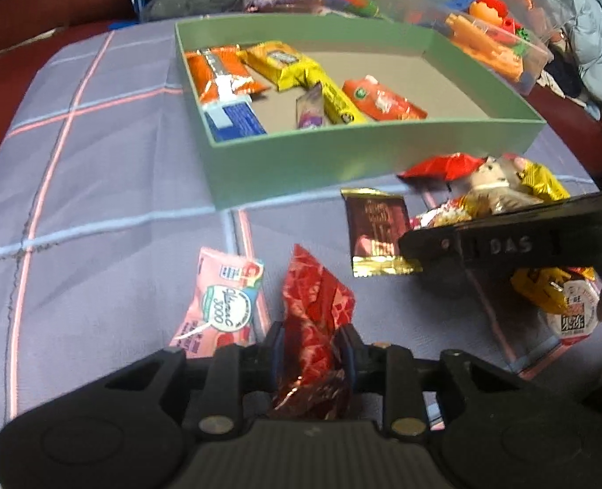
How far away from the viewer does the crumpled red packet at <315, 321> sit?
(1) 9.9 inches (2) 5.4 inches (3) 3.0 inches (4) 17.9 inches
2
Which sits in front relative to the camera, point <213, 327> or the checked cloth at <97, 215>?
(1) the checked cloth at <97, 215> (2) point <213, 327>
2
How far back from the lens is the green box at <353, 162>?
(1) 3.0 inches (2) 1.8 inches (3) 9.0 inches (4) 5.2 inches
3
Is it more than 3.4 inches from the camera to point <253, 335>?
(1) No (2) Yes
2
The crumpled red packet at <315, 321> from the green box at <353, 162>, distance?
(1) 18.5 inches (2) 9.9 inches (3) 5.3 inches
3
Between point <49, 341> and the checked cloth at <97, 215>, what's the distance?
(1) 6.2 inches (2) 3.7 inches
2
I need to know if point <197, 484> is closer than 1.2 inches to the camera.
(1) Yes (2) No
2
